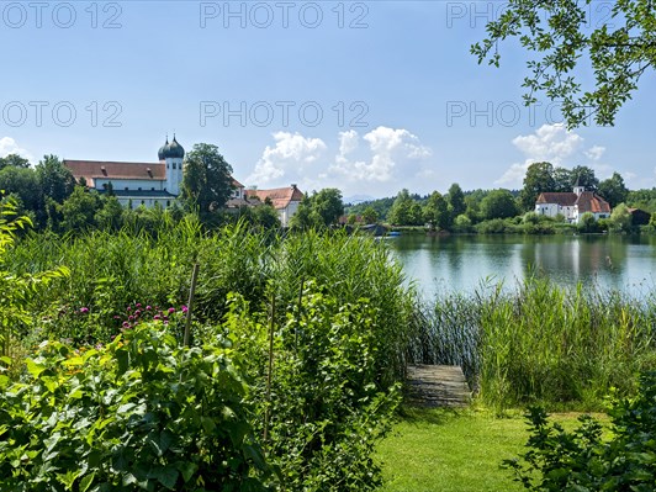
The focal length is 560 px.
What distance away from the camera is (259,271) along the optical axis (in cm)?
671

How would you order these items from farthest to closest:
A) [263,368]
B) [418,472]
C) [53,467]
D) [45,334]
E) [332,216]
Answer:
1. [332,216]
2. [45,334]
3. [418,472]
4. [263,368]
5. [53,467]

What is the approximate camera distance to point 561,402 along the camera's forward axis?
6.90 meters

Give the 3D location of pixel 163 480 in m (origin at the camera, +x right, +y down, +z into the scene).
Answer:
(-0.39, 0.56, 1.34)

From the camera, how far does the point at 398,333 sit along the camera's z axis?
7.22 metres

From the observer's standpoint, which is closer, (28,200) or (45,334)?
(45,334)

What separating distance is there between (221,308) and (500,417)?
341 centimetres

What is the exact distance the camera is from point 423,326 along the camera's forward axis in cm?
856

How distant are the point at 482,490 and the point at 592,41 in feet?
13.6

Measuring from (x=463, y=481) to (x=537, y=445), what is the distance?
2.25 meters

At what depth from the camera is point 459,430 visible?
581 cm

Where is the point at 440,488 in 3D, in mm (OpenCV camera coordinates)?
(869, 1871, 4352)

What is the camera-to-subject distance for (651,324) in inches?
324

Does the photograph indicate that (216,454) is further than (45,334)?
No

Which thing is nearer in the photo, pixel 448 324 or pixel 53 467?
pixel 53 467

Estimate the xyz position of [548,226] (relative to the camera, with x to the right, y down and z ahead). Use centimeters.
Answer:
(2839, -254, 7307)

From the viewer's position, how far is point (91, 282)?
256 inches

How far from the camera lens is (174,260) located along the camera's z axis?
6.64m

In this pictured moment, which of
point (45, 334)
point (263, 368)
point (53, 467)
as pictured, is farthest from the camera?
point (45, 334)

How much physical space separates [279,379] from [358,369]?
2.07ft

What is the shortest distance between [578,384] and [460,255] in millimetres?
27903

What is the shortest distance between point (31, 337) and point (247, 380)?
526 cm

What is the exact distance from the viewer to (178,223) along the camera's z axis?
7225mm
